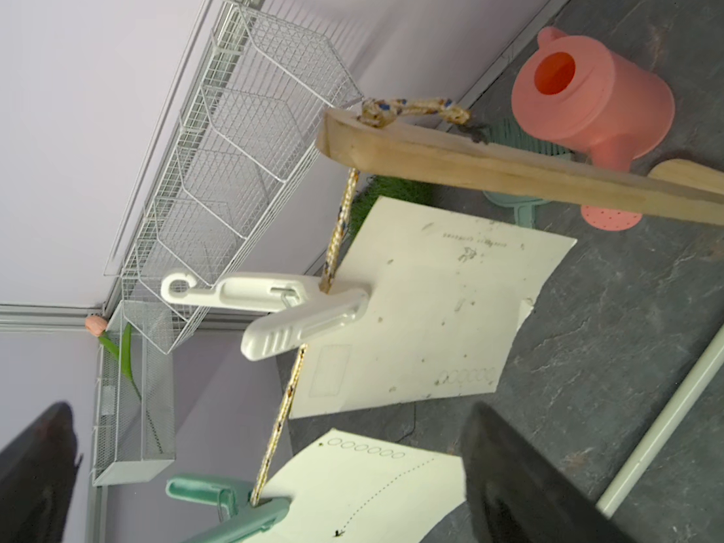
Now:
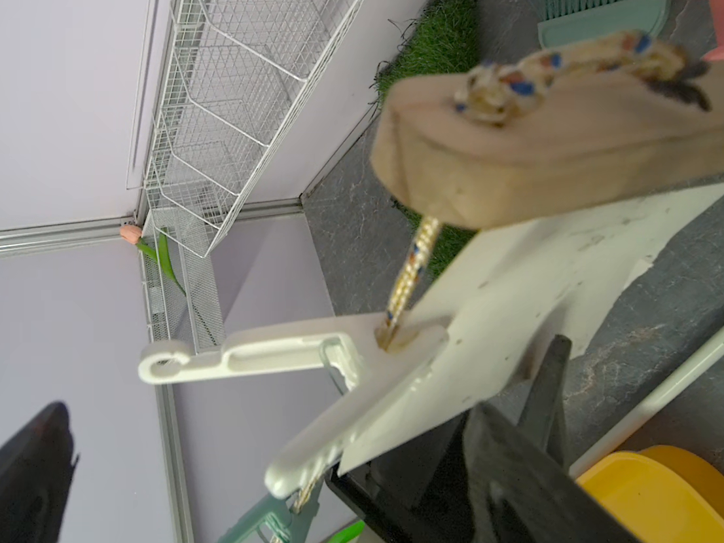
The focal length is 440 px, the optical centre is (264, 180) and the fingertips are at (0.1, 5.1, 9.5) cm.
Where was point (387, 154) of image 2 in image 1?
[321, 134]
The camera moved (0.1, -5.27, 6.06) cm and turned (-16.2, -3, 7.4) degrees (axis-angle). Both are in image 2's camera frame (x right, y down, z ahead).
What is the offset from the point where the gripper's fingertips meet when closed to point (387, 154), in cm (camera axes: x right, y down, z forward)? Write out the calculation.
In image 1: (321, 134)
Lens distortion: small
Without the rotation = (321, 134) rotated by (16.2, 3, -7.4) degrees = (335, -9)
Disparity in y = -9 - 154 = -163 px
Pixels from centre = -9 - 180 = -189 px
Depth = (focal length × move down - pixels from centre × move ahead) / disparity = (440 × (-5.27) - (-189) × 6.06) / (-163) = (-2318.8 - (-1145.34)) / (-163) = -1173.46 / (-163) = 7.2 cm
Right of the camera = (x - centre x) × depth / focal length = (387 - 264) × 7.2 / 440 = 2.0 cm
Down from the camera = (y - centre y) × depth / focal length = (154 - 180) × 7.2 / 440 = -0.4 cm
Offset = (right, down, depth) - fingertips = (2.0, -0.4, 7.2) - (0.1, 5.1, 9.5) = (1.9, -5.5, -2.3) cm
Would closing now pinch that exact spot? no
